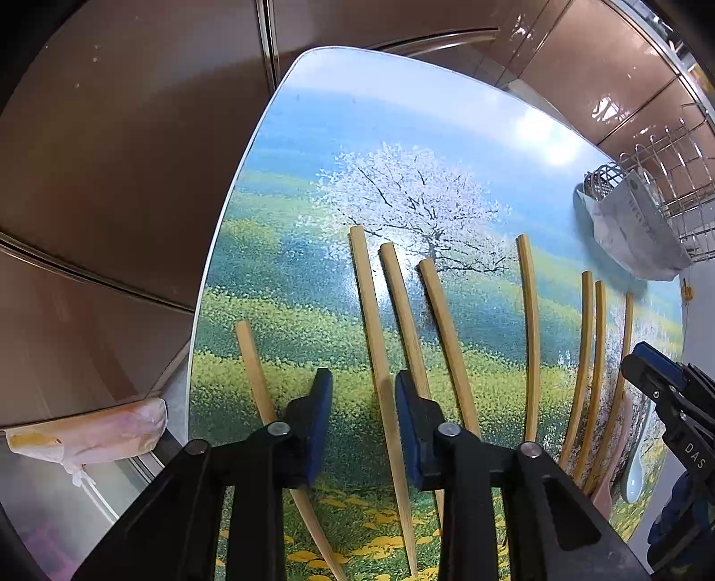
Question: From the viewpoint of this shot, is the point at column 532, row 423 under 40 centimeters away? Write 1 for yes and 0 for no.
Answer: 1

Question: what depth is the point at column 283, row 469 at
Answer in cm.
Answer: 6.4

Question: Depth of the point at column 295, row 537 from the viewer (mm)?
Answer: 125

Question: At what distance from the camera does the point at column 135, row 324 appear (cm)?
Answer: 29.4

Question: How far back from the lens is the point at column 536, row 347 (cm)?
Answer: 15.8

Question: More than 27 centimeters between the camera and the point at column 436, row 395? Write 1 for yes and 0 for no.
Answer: 0

